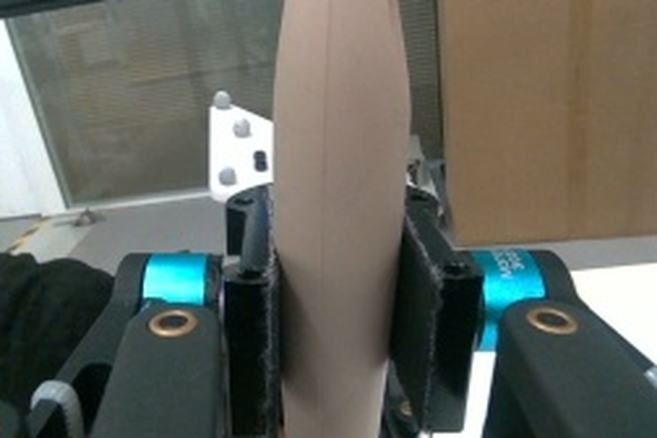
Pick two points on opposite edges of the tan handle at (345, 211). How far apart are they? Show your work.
True size ≈ 2.0 cm
Edges: (274, 210), (402, 212)
Size in the image = √((402 − 274)² + (212 − 210)²) = 128 px
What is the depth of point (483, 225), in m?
1.823
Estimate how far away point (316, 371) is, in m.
0.094
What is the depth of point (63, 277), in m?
0.378
